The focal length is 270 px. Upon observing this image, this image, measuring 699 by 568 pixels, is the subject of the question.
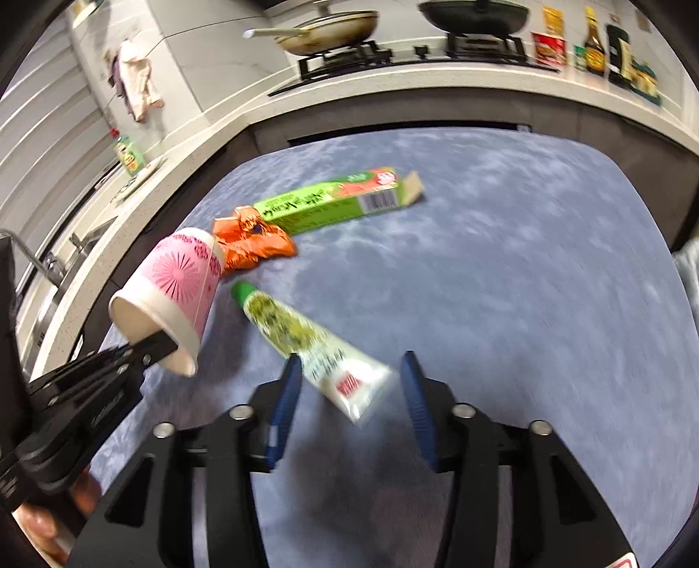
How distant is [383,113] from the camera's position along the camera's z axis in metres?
0.495

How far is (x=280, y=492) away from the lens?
0.399 feet

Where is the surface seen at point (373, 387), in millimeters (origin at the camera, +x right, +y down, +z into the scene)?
(12, 53, 146)

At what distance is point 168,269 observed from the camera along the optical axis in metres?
0.137

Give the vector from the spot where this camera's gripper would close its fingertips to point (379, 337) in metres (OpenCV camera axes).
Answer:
(0.016, -0.009, 0.036)

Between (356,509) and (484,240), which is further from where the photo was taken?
(484,240)

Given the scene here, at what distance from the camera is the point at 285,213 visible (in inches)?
9.10

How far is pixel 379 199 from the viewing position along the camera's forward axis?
220mm

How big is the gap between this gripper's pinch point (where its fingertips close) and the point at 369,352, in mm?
34

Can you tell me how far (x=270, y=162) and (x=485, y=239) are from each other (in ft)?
1.263

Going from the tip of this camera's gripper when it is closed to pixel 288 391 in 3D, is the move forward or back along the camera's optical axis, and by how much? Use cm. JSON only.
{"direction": "back", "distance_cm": 3.4}

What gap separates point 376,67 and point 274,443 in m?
0.700

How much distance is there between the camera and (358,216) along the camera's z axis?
0.237m

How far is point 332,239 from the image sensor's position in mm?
233

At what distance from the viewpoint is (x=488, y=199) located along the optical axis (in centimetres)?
20.9

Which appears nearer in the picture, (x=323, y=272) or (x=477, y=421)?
(x=477, y=421)

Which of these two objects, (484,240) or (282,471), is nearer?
(282,471)

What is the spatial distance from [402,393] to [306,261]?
136mm

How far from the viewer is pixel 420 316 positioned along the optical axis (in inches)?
6.49

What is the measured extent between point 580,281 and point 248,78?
1.048 meters

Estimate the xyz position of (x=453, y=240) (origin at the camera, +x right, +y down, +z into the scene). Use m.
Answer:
(0.078, -0.041, 0.193)

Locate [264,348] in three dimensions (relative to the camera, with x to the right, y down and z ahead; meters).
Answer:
(-0.063, 0.039, 0.186)

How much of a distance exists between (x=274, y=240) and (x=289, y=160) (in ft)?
0.789

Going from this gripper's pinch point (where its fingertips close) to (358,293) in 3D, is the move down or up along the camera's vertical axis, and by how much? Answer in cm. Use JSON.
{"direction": "up", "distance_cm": 3.7}

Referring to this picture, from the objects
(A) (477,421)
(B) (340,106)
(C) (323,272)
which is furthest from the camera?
(B) (340,106)

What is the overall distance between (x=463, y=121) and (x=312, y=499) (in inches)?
25.17

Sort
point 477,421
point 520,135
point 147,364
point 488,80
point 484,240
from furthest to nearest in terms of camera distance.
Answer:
point 488,80
point 520,135
point 484,240
point 147,364
point 477,421
